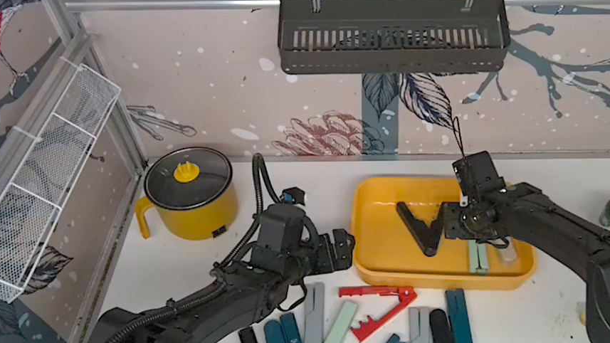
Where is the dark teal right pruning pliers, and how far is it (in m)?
(458, 312), 0.951 m
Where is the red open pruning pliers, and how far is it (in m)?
(369, 328), 0.939 m
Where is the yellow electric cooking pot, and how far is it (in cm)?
(190, 188), 103.2 cm
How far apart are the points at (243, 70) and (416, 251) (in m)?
0.530
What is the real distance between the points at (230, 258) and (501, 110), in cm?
74.3
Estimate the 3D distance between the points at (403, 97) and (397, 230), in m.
0.304
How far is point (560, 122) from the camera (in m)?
1.210
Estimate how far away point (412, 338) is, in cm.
93.2
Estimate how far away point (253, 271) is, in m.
0.702
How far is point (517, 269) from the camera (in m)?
1.023
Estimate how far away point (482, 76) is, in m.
1.124
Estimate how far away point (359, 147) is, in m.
1.264
